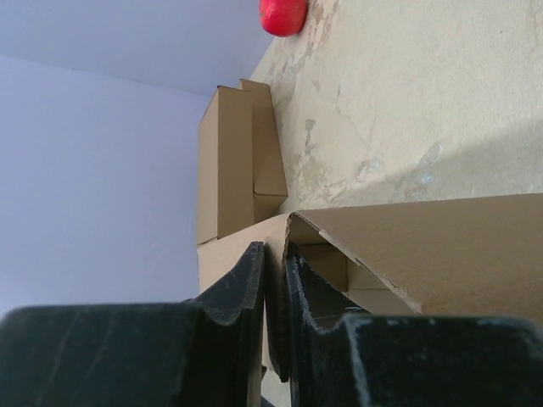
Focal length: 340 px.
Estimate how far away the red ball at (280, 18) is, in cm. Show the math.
Real size: about 7.4 cm
Endpoints: (260, 18), (305, 18)
Apparent size = 305 - 260 = 45 px
Distance from the camera = focal length * real size / apparent size = 340 * 7.4 / 45 = 55.9 cm
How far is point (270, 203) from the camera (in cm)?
58.1
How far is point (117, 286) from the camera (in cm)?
70.6
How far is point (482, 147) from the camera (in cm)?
25.8
